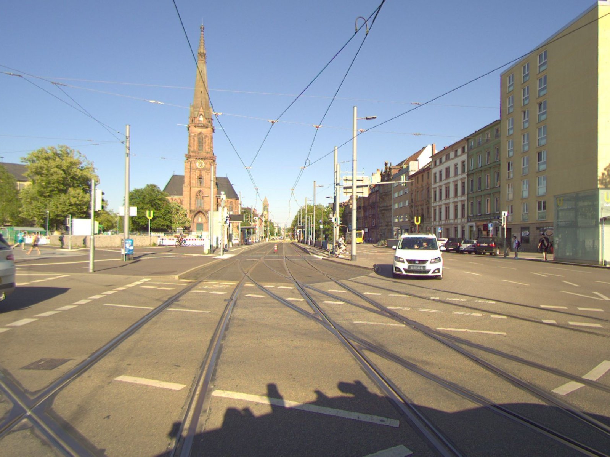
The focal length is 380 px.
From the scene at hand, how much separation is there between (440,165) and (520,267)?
180ft

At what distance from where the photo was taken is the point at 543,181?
41437mm

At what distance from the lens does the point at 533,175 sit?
142ft

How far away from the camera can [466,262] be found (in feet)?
64.8

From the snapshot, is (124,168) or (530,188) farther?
(530,188)

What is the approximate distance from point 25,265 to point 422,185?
3010 inches

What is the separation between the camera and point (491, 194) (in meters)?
51.9

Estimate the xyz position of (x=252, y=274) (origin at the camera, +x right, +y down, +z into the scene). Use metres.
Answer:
(-2.03, 1.72, 14.65)

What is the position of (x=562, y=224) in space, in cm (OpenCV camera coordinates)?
(1616, -24, 2339)

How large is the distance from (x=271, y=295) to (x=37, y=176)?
3553 inches

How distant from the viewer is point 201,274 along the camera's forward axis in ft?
48.9

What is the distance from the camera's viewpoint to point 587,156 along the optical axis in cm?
3539

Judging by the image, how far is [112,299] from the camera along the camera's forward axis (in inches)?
354

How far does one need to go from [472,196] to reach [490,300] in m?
53.2

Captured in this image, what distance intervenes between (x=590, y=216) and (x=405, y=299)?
19.0 meters

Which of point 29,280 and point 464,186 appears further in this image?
point 464,186

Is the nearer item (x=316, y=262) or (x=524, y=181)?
(x=316, y=262)

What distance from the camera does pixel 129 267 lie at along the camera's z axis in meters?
16.9

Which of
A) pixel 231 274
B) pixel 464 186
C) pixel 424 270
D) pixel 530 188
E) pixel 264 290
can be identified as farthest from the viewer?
pixel 464 186

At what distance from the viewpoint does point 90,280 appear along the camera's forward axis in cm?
1220

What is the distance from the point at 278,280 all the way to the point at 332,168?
840 inches

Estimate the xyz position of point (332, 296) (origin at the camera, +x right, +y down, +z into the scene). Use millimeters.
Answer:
(676, 1607, 9118)

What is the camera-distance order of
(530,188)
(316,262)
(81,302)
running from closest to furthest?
(81,302)
(316,262)
(530,188)
